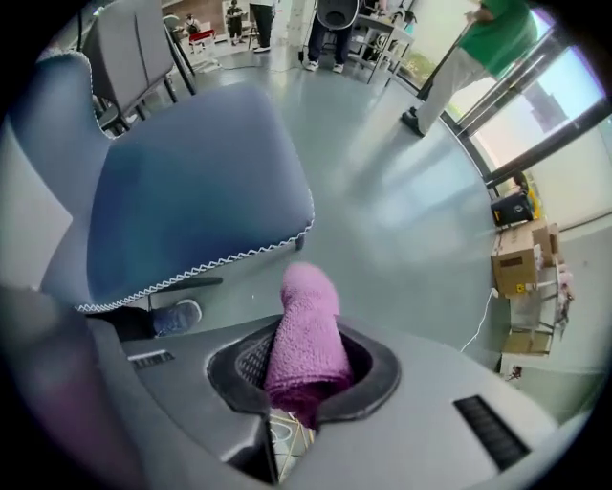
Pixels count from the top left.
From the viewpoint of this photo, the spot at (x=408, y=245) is 0.689 m away.
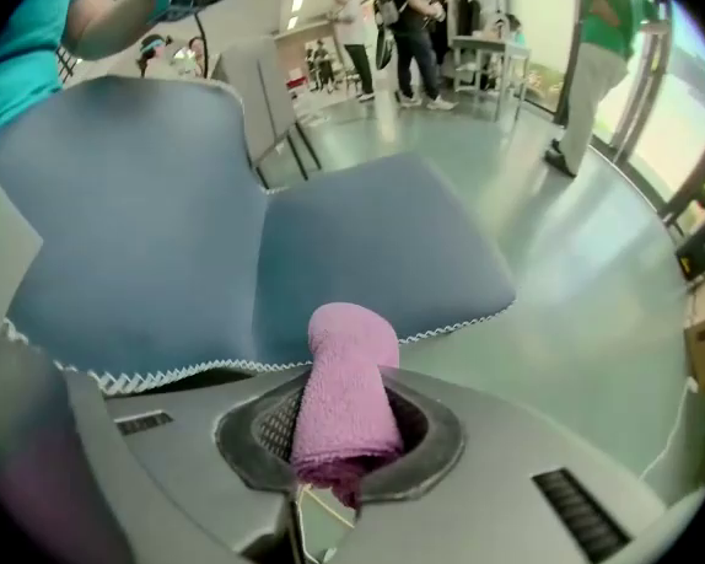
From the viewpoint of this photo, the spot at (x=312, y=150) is 1.079 m away.
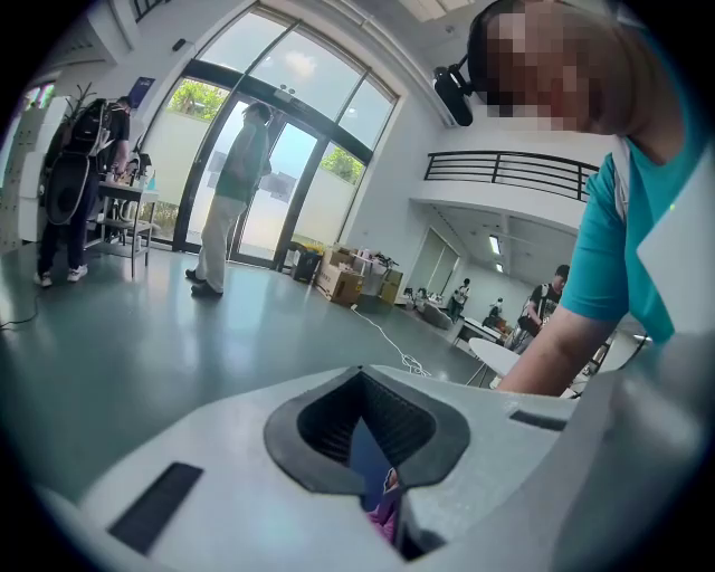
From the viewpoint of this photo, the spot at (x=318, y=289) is 2.700 m away.
